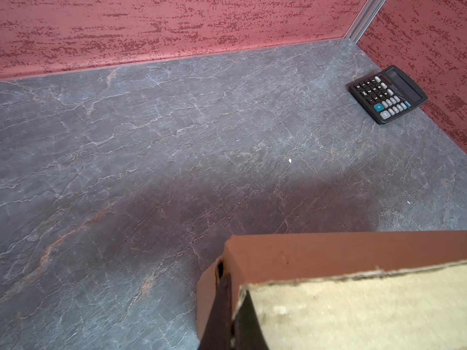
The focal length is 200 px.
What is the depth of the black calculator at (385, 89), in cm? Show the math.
Actual span ≈ 12.2 cm
Opposite edges: (376, 73), (401, 116)
Span in the image = √((401 - 376)² + (116 - 73)²) = 50 px
Distance = focal length × actual span / span in the image = 200 × 12.2 / 50 = 48.8 cm
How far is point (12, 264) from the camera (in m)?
0.209
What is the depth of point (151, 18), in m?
0.356
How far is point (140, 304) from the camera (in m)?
0.216
